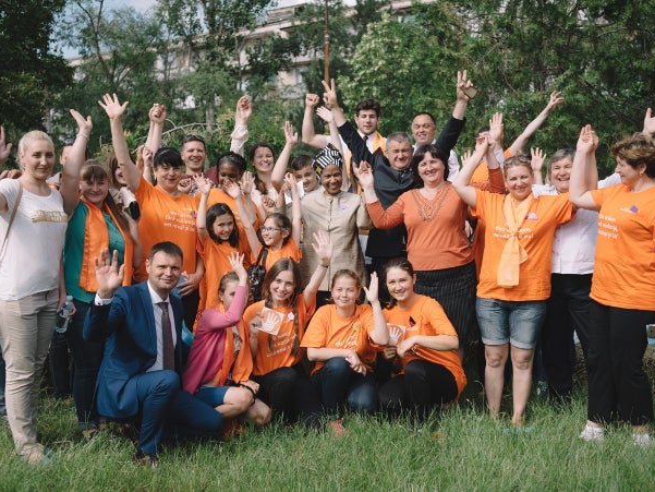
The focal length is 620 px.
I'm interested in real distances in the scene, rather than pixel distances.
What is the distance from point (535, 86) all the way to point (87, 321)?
9.53m

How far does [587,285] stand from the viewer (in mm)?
4961

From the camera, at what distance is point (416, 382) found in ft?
15.7

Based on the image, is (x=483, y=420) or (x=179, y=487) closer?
(x=179, y=487)

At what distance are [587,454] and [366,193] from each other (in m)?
2.66

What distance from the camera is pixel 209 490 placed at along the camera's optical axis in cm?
368

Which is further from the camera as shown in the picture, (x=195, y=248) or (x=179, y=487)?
(x=195, y=248)

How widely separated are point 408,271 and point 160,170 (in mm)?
2278

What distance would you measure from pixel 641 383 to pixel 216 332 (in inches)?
122

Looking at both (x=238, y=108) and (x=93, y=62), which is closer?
(x=238, y=108)

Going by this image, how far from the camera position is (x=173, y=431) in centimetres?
459

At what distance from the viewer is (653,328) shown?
14.0ft

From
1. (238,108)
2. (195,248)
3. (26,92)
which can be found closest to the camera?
(195,248)

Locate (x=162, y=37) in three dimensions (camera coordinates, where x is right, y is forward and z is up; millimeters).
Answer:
(-9216, 34829, 11656)

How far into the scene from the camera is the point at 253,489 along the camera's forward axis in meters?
3.65

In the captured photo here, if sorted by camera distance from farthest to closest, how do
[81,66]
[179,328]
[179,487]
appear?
[81,66] → [179,328] → [179,487]

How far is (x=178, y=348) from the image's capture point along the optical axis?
15.1 ft

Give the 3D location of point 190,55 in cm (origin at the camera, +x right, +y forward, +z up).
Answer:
(-791, 3583, 1099)

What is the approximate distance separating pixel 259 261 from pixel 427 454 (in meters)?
2.26

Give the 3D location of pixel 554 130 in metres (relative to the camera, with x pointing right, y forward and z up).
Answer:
(3.76, 10.31, 1.92)

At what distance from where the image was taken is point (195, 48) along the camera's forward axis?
35.9m

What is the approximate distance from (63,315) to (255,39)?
128 ft

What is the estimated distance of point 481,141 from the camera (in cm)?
516
